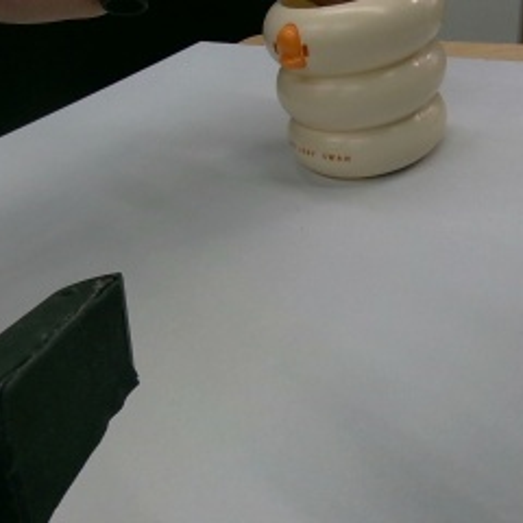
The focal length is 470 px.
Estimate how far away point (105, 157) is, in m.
0.40
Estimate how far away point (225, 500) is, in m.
0.16
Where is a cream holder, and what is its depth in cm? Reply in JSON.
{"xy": [358, 53], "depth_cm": 24.1}
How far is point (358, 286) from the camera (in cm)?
22.4
